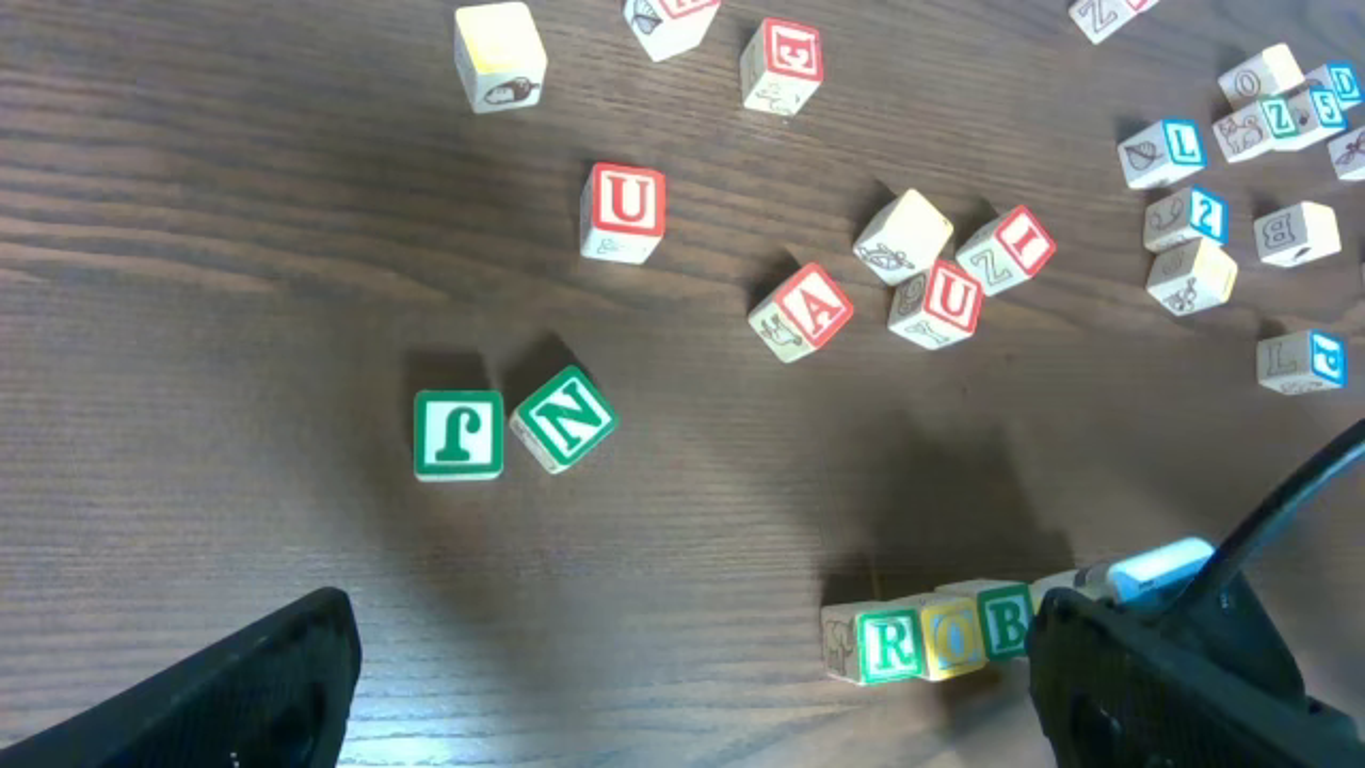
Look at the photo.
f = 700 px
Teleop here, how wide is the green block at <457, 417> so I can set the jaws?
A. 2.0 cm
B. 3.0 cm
B
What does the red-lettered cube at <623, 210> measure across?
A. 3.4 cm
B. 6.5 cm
A
